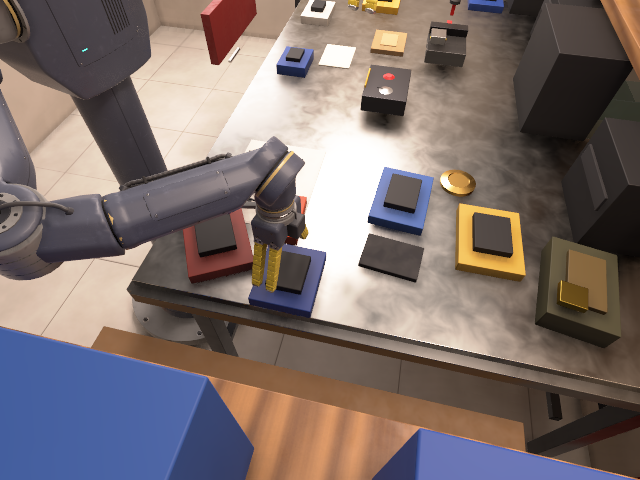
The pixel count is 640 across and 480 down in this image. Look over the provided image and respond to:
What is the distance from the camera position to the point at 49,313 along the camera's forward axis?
172.3 centimetres

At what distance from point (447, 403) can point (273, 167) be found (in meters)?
1.321

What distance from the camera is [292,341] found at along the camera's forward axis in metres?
1.657

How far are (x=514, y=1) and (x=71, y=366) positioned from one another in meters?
1.977

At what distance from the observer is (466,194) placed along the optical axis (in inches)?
39.14

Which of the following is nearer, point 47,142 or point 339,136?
point 339,136

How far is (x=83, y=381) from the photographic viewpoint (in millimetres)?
224

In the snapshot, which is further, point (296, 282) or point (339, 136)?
point (339, 136)

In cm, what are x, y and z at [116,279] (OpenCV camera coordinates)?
(-94.9, 18.4, 183.2)

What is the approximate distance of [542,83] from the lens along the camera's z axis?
1.054 m

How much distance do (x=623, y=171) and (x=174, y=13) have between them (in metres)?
3.529

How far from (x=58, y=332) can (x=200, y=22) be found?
107.23 inches

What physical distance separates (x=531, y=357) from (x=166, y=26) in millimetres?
3734

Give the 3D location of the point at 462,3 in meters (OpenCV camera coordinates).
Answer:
(0.619, -1.027, 1.706)

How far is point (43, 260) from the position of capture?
0.503 meters

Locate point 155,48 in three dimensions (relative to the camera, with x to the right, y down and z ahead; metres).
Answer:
(-1.310, -1.525, 3.130)

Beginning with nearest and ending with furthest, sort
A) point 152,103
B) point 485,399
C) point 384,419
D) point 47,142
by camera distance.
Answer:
point 384,419 < point 485,399 < point 47,142 < point 152,103

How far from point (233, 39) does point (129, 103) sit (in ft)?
3.618

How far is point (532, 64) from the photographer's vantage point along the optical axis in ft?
3.822

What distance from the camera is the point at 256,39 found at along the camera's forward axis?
3236 mm

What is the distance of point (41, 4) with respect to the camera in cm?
72.2

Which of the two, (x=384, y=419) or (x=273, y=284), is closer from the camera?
(x=384, y=419)

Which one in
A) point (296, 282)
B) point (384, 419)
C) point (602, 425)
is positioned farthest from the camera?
point (602, 425)
